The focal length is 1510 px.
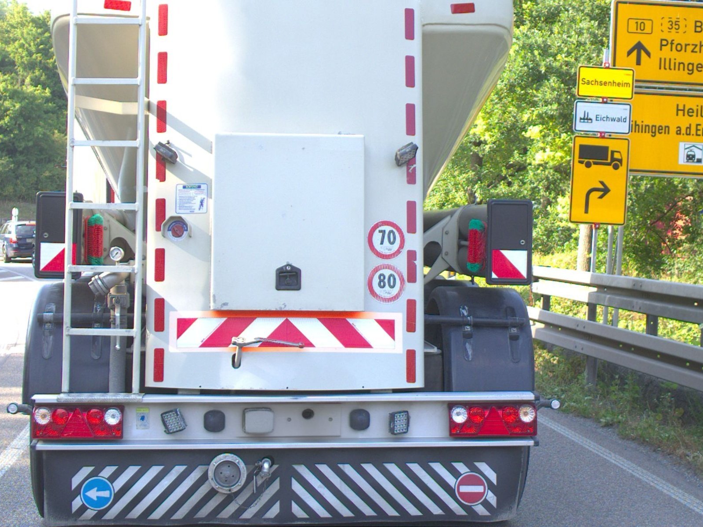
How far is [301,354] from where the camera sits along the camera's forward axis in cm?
712

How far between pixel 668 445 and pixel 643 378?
240 centimetres

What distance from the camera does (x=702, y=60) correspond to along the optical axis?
57.8ft

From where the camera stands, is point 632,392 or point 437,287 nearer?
point 437,287

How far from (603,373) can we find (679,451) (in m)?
3.25

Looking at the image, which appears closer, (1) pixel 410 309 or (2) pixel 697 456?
(1) pixel 410 309

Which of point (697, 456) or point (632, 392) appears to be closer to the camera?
point (697, 456)

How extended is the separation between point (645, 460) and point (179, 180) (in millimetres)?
4614

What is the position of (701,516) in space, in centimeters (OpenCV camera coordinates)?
(193, 138, 831)

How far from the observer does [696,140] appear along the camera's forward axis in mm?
17644

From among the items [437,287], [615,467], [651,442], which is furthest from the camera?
[651,442]

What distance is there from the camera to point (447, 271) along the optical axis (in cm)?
853

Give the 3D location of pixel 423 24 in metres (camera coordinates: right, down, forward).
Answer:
(0.36, -1.19, 7.51)

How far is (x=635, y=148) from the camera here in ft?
50.2

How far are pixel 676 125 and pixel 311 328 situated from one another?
11.4 meters

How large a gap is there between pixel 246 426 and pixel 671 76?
11686mm

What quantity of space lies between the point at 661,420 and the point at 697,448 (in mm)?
1608

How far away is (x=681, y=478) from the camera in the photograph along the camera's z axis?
9657mm

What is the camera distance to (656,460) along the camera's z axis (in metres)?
10.5

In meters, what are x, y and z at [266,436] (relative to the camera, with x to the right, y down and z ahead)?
(-0.40, 0.82, 7.15)

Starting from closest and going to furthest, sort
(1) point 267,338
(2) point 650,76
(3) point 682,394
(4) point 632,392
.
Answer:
(1) point 267,338 < (3) point 682,394 < (4) point 632,392 < (2) point 650,76

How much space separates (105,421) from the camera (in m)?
6.97

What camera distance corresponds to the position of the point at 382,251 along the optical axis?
285 inches
